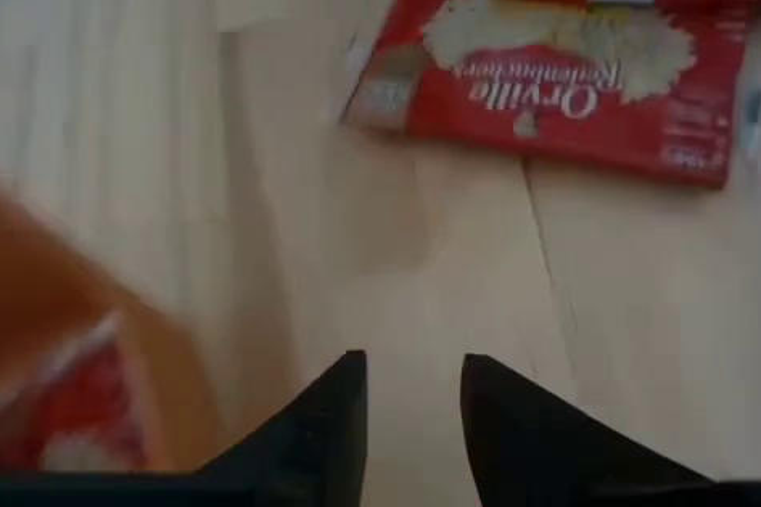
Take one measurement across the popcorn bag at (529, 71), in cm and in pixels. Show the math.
Actual span ≈ 16.2 cm
Opposite edges: (373, 49), (733, 100)
Span in the image = √((733 − 373)² + (100 − 49)²) = 364 px
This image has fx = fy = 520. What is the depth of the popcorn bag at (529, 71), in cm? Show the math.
Depth = focal length × actual span ÷ span in the image = 520 × 16.2 ÷ 364 = 23.1 cm
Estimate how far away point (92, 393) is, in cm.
18.3
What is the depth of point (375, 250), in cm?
23.1
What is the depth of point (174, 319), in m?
0.235
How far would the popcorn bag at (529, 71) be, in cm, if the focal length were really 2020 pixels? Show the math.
Depth = focal length × actual span ÷ span in the image = 2020 × 16.2 ÷ 364 = 89.9 cm
